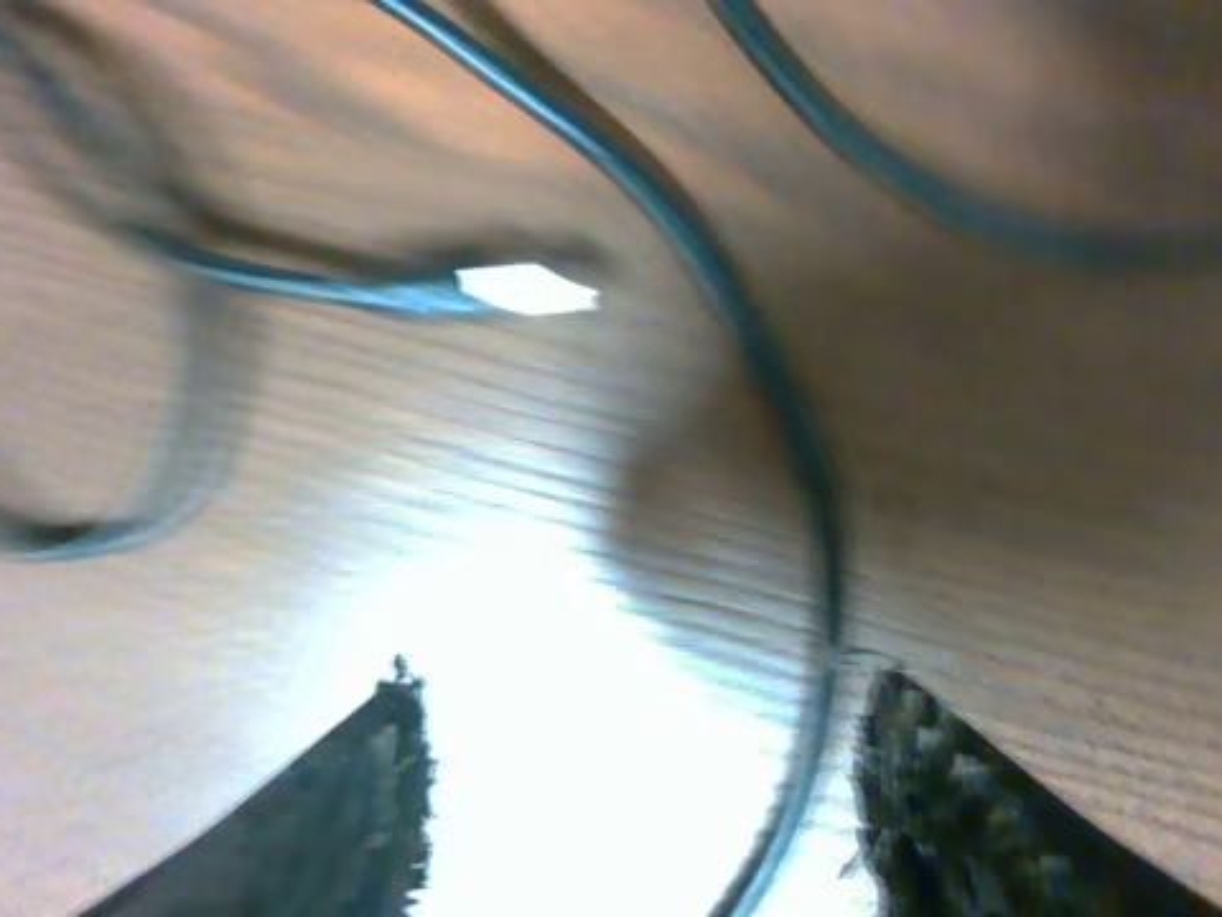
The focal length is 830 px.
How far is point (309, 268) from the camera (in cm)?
14.2
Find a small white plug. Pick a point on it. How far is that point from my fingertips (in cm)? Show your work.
Where the fingertips would meet: at (627, 758), depth: about 9.5 cm
Small white plug: at (530, 291), depth: about 13.5 cm
Forward = object depth - fingertip depth = 13.5 - 9.5 = 4.0 cm
Right of the fingertips: about -1.6 cm
Down from the fingertips: about -6.1 cm
Total distance = sqrt(forward^2 + right^2 + down^2) = sqrt(4.0^2 + (-1.6)^2 + (-6.1)^2) = 7.5 cm
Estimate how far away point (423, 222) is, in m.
0.137
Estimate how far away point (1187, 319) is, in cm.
11.8
